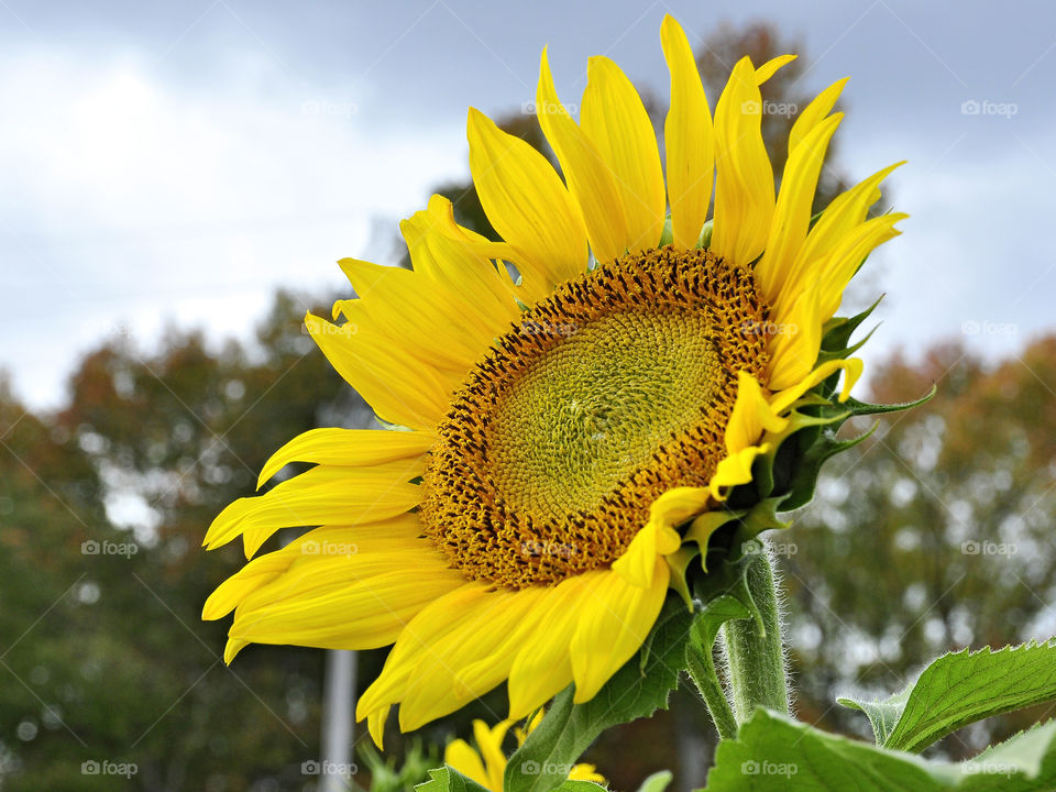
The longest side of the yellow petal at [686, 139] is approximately 0.069 m.
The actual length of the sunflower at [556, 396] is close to 0.252 m.
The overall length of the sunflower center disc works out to 0.124 m.
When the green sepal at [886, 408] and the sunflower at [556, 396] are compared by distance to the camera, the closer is the green sepal.
